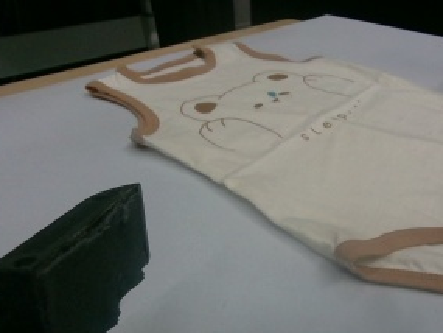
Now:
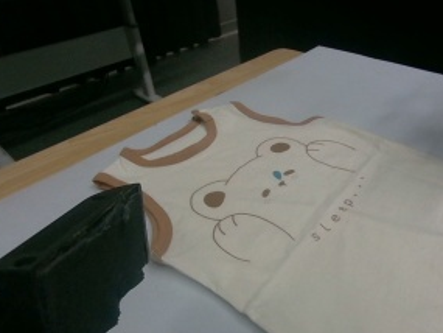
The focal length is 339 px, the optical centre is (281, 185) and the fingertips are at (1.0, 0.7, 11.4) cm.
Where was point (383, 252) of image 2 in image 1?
[373, 151]
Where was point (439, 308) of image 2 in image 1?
[428, 193]
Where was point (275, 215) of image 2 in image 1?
[266, 120]
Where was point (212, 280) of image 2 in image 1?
[192, 158]
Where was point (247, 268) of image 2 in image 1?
[230, 154]
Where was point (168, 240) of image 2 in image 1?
[153, 130]
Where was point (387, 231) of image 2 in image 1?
[380, 137]
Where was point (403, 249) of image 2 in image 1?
[395, 150]
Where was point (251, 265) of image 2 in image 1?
[234, 152]
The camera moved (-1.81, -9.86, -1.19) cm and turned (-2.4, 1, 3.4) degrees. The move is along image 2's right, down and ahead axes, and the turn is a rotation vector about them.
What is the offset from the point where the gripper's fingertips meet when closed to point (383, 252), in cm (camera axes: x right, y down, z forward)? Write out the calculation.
In image 1: (373, 151)
Lens distortion: small
Corrected for the turn = (373, 151) rotated by (2.4, -1, -3.4) degrees = (365, 132)
Shift in y = 132 - 252 = -120 px
Pixels from centre = 132 - 185 = -53 px
Depth = (focal length * move down - pixels from centre * move ahead) / shift = (339 * (-9.86) - (-53) * (-1.19)) / (-120) = (-3342.54 - 63.07) / (-120) = -3405.61 / (-120) = 28.4 cm
Right of the camera = (x - centre x) * depth / focal length = (383 - 281) * 28.4 / 339 = 8.5 cm
Down from the camera = (y - centre y) * depth / focal length = (252 - 185) * 28.4 / 339 = 5.6 cm
From the fingertips = (right, down, depth) - fingertips = (8.5, 5.6, 28.4) - (1.0, 0.7, 11.4) = (7.5, 4.9, 17.0) cm
If I closed now, would that point be between the fingertips? no
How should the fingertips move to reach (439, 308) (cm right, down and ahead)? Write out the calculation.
In image 1: (428, 193)
Lens distortion: small
Corrected for the turn = (428, 193) rotated by (2.4, -1, -3.4) degrees = (421, 170)
Shift in y = 170 - 308 = -138 px
Pixels from centre = 170 - 185 = -15 px
Depth = (focal length * move down - pixels from centre * move ahead) / shift = (339 * (-9.86) - (-15) * (-1.19)) / (-138) = (-3342.54 - 17.85) / (-138) = -3360.39 / (-138) = 24.4 cm
Right of the camera = (x - centre x) * depth / focal length = (439 - 281) * 24.4 / 339 = 11.4 cm
Down from the camera = (y - centre y) * depth / focal length = (308 - 185) * 24.4 / 339 = 8.9 cm
From the fingertips = (right, down, depth) - fingertips = (11.4, 8.9, 24.4) - (1.0, 0.7, 11.4) = (10.4, 8.2, 13.0) cm
If I closed now, would that point be between the fingertips? no
